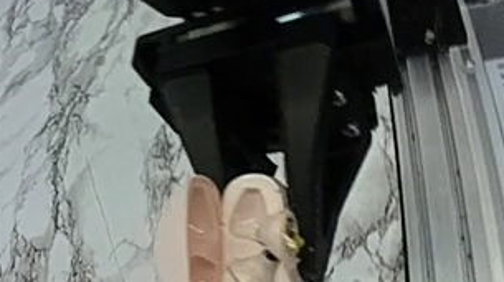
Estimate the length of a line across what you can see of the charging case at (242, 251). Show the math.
True span ≈ 4.4 cm
Opposite edges: (154, 251), (298, 251)
Span in pixels = 298 − 154 = 144 px
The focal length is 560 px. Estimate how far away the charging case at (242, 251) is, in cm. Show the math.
Distance = focal length × true span / span in pixels = 560 × 4.4 / 144 = 17.1 cm
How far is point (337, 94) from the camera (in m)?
0.199
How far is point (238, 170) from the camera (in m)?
0.200
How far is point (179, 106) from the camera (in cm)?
20.0
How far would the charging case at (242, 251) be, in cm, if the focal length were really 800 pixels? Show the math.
Distance = focal length × true span / span in pixels = 800 × 4.4 / 144 = 24.4 cm
